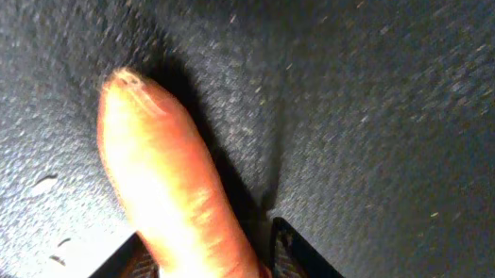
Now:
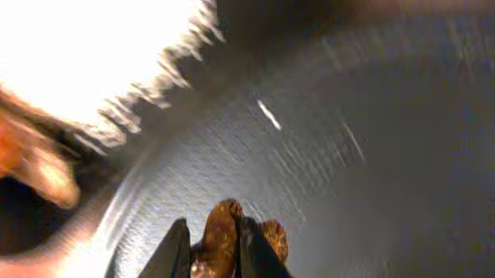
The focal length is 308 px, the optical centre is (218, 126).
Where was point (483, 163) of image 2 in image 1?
out of view
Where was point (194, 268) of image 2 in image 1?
moved
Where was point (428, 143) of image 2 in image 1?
out of view
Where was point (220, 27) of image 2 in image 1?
out of view
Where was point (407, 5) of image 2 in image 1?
out of view
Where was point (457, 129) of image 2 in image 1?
out of view
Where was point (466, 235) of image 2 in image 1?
out of view
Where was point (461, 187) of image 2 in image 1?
out of view
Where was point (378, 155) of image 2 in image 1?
out of view
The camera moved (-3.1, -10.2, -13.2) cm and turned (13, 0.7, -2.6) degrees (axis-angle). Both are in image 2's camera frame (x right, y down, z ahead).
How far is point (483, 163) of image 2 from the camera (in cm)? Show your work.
Same point in image 1: out of view, so can't triangulate
Depth ≈ 19.1 cm
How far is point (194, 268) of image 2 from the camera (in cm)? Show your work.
Same point in image 1: it moved, so can't triangulate
Depth ≈ 7.9 cm
